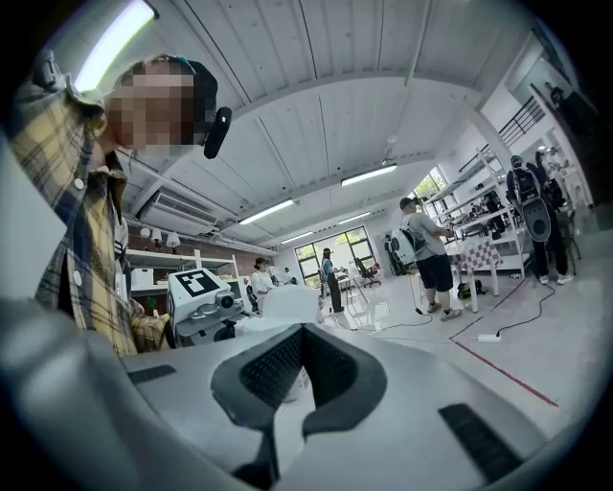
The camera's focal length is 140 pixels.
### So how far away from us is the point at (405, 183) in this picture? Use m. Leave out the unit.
3.71

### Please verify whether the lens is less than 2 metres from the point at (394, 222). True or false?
False

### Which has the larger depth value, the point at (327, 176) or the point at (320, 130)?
point at (327, 176)

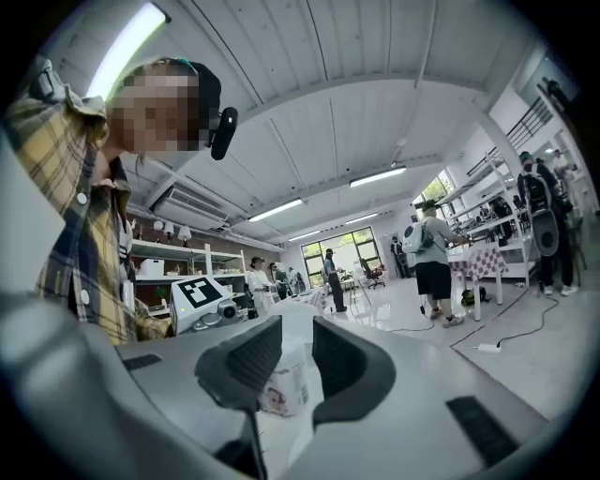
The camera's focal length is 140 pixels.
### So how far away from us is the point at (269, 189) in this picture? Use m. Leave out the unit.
2.63

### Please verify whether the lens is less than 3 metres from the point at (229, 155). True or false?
True

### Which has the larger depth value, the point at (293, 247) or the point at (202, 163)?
point at (293, 247)

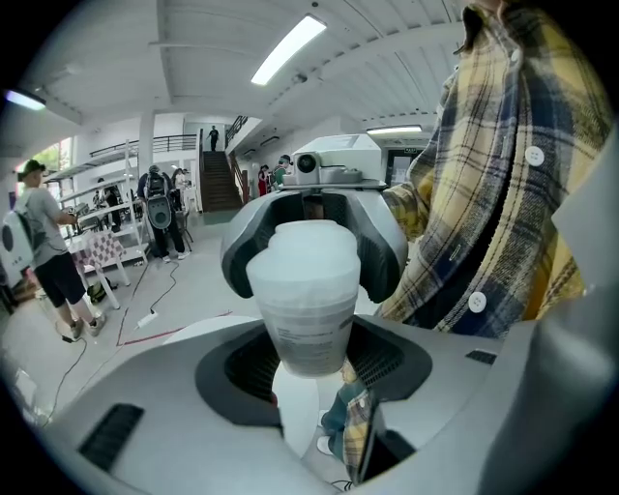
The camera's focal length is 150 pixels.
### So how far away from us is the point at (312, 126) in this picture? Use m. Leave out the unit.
3.12

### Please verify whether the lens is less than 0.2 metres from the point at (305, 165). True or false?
True

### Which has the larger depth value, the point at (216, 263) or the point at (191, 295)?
point at (216, 263)

